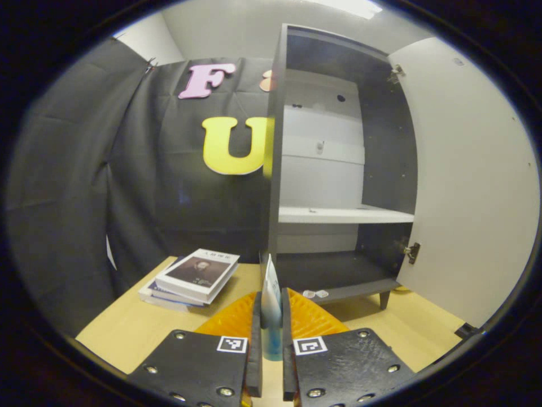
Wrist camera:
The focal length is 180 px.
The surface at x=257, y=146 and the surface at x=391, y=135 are 57.0 cm apart.
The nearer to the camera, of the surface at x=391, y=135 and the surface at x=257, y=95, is the surface at x=391, y=135.
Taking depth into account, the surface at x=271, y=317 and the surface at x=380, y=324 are 52.9 cm apart.
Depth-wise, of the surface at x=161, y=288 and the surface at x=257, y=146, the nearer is the surface at x=161, y=288.
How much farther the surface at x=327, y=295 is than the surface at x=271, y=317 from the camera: 26.2 cm.
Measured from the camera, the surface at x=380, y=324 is 34.8 cm away.
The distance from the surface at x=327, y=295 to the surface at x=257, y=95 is 103.9 cm.
